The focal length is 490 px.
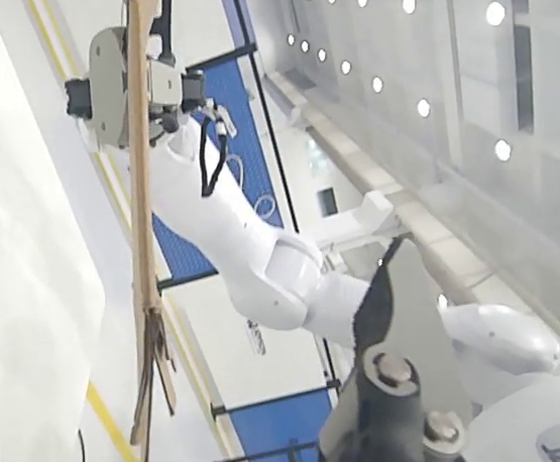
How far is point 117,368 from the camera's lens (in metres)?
2.374

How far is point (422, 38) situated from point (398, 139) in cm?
139.2

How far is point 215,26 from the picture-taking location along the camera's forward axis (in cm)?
278.4

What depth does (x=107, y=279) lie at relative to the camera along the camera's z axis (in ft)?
8.571

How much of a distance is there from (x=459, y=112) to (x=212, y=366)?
3.706m

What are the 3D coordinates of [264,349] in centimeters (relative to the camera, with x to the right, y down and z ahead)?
(-11.7, 91.1, 380.6)

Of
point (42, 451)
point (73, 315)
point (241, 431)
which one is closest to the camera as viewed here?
point (42, 451)

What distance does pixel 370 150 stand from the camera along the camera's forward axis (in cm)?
687.0

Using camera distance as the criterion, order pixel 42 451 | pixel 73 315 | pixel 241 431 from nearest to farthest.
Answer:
pixel 42 451
pixel 73 315
pixel 241 431

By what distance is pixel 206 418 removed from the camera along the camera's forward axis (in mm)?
3794

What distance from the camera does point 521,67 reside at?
4.609 metres

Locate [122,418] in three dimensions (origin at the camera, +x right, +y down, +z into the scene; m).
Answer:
(-0.748, 0.917, 2.249)

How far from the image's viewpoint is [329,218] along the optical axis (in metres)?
6.096

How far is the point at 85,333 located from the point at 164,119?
45.5cm

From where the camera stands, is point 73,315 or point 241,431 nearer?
point 73,315

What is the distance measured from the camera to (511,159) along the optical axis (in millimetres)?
5185

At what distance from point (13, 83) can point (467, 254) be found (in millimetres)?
5786

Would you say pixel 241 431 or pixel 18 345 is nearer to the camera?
pixel 18 345

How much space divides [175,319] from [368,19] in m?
4.502

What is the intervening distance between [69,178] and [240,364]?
208.8 cm

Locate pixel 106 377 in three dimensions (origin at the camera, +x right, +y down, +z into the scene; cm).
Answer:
(-81.5, 71.0, 220.4)

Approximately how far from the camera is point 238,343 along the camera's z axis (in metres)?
3.789
